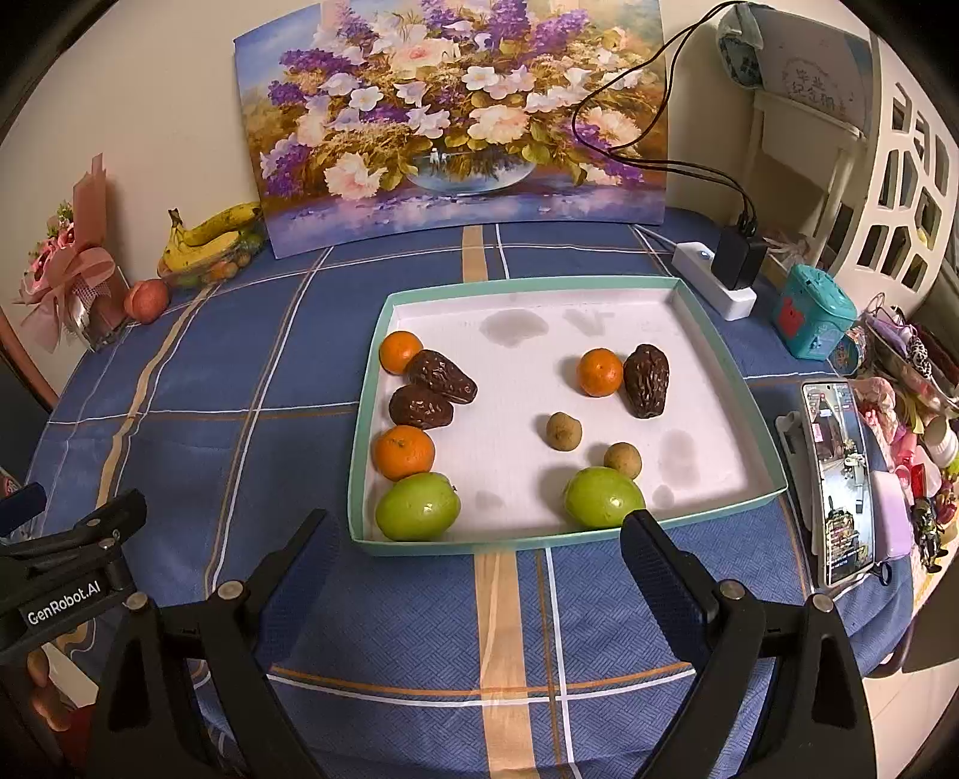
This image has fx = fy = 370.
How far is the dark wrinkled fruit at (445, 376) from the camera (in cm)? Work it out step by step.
Actual span ≈ 5.5 cm
Opposite edges: (410, 360), (476, 391)
Apparent span = sqrt((476 - 410)^2 + (391 - 360)^2) = 73 px
Distance = focal length * actual span / apparent span = 370 * 5.5 / 73 = 27.9 cm
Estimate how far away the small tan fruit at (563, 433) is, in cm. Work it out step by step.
Actual span ≈ 2.5 cm
Opposite edges: (547, 425), (580, 441)
Apparent span = sqrt((580 - 547)^2 + (441 - 425)^2) = 37 px
Distance = focal length * actual span / apparent span = 370 * 2.5 / 37 = 25.0 cm
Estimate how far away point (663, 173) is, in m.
0.392
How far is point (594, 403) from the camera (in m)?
0.269
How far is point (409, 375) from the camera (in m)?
0.275
